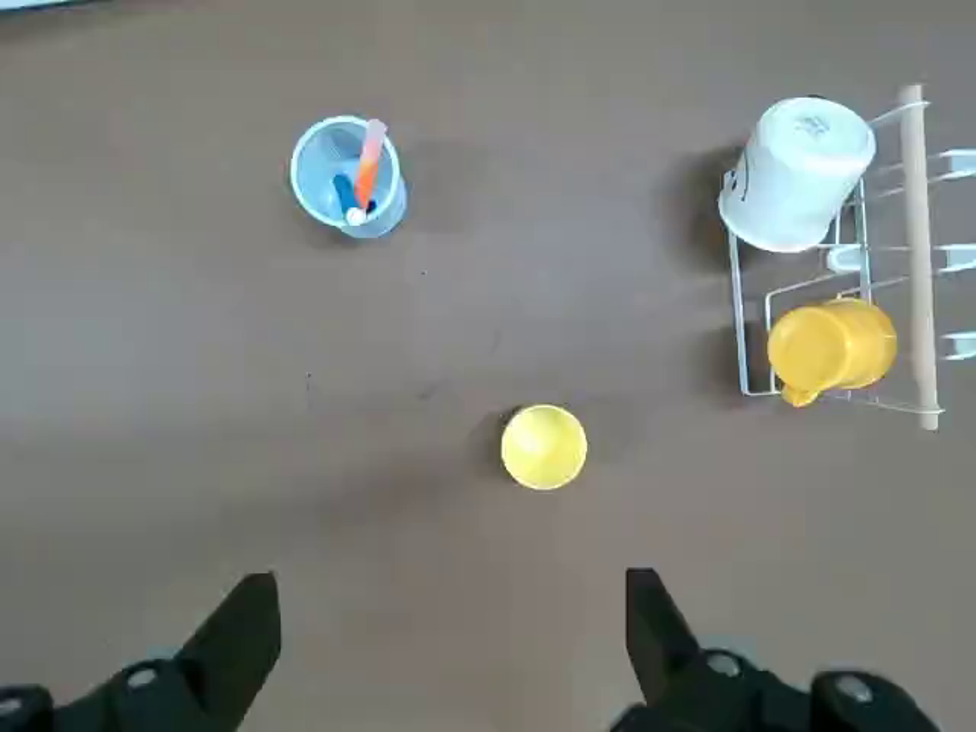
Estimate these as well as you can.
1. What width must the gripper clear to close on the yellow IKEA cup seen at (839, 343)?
65 mm
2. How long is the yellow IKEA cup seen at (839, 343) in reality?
101 mm
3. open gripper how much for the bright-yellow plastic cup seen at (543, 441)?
77 mm
